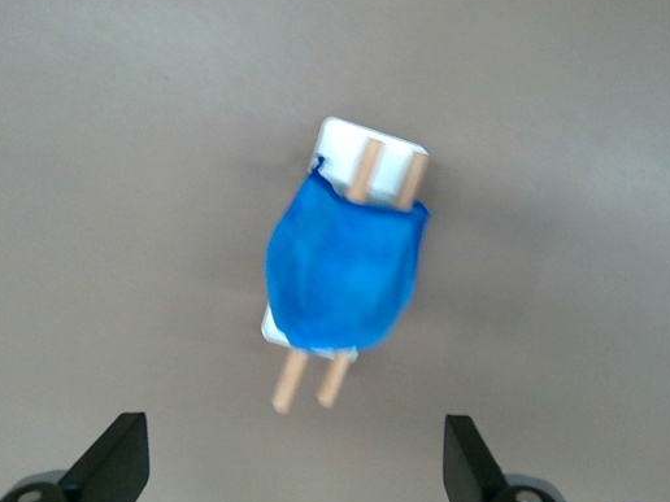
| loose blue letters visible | no |
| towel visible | yes |
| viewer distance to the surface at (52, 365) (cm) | 54.8 |
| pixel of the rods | (290, 383) |
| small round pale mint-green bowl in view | no |
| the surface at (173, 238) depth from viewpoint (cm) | 51.9 |
